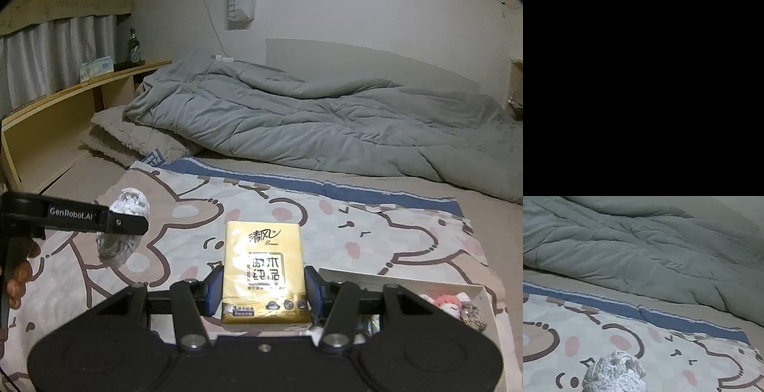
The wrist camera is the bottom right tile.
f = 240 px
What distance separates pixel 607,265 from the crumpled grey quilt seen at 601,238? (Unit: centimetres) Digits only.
11.2
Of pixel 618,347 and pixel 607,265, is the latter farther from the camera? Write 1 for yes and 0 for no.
1
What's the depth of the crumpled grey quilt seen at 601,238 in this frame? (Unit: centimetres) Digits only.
76.1
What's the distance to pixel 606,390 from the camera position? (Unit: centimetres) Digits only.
12.3
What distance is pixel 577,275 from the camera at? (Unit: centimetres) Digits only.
68.1
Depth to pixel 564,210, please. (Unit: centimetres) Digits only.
75.4
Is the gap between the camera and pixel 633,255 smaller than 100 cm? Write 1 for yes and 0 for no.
1
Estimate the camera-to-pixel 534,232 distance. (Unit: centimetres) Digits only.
59.6
